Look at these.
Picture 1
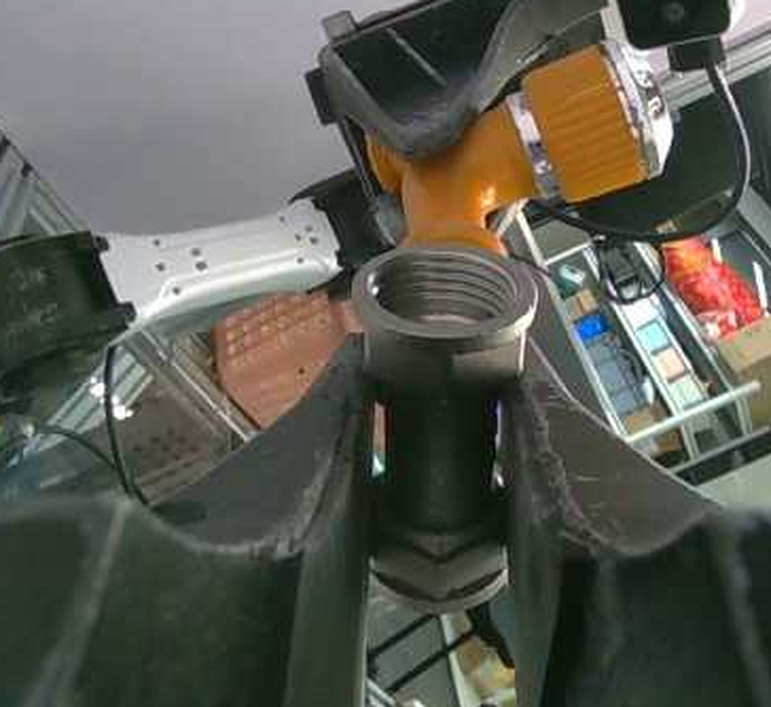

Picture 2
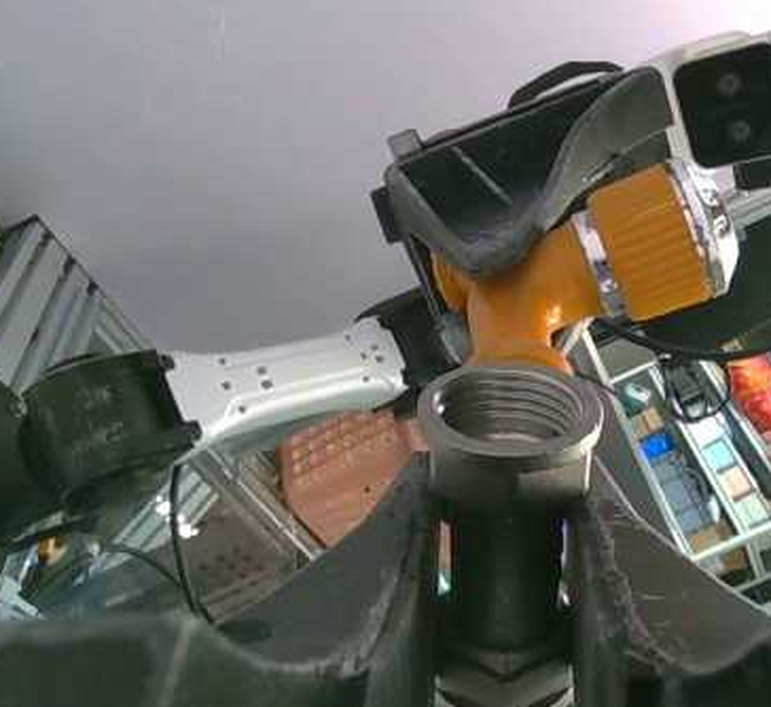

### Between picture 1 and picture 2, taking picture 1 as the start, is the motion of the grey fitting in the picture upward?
no

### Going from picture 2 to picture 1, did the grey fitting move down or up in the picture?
up

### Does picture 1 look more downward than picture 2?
yes

